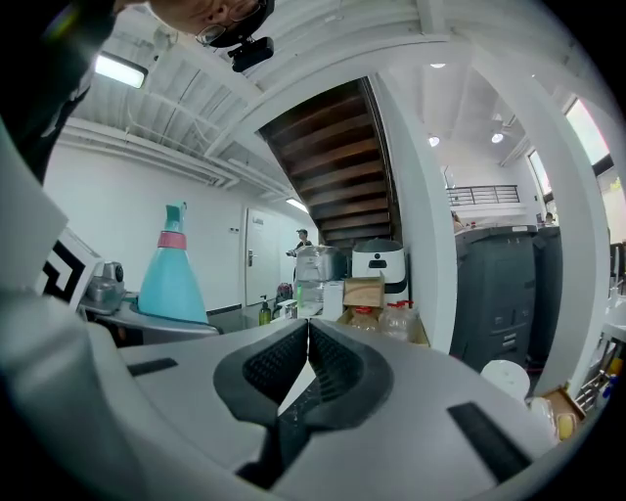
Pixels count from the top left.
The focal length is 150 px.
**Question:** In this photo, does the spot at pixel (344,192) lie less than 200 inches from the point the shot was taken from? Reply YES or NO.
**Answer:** YES

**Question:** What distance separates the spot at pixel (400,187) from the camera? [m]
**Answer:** 1.596

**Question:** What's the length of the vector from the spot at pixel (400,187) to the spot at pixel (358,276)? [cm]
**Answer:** 122.6

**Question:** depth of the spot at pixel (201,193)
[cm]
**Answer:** 204.8

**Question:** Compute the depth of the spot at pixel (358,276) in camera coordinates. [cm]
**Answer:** 139.0

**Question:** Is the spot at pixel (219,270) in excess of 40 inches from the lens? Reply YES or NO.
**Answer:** YES

